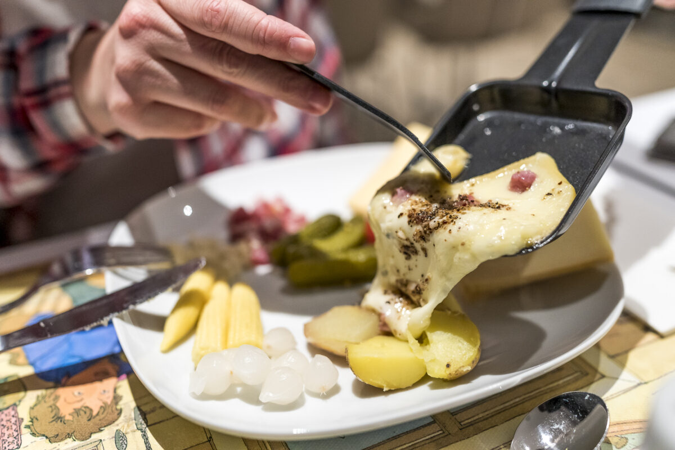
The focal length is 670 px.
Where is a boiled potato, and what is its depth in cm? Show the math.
Position in the image: (385, 363)
Opposite edges: (347, 354), (426, 372)
Size in pixels = √((426 - 347)² + (372 - 354)²) = 81 px
Physical size ≈ 3.7 cm
Depth = focal length × physical size / size in pixels = 670 × 3.7 / 81 = 30.6 cm
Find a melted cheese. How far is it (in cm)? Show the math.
Position in the image: (453, 232)
Opposite edges: (362, 303), (559, 171)
Size in pixels = √((559 - 362)² + (303 - 171)²) = 237 px
Physical size ≈ 11.3 cm
Depth = focal length × physical size / size in pixels = 670 × 11.3 / 237 = 31.9 cm
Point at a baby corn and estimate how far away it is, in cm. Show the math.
Position in the image: (212, 323)
Opposite edges: (196, 366), (225, 282)
Size in pixels = √((225 - 196)² + (366 - 282)²) = 89 px
Physical size ≈ 4.6 cm
Depth = focal length × physical size / size in pixels = 670 × 4.6 / 89 = 34.6 cm
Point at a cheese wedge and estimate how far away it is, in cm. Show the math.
Position in the image: (513, 268)
Opposite edges: (369, 179), (612, 260)
Size in pixels = √((612 - 369)² + (260 - 179)²) = 256 px
Physical size ≈ 13.5 cm
Depth = focal length × physical size / size in pixels = 670 × 13.5 / 256 = 35.3 cm
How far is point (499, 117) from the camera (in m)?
0.380
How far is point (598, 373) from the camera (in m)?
0.320
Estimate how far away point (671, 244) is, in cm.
39.1
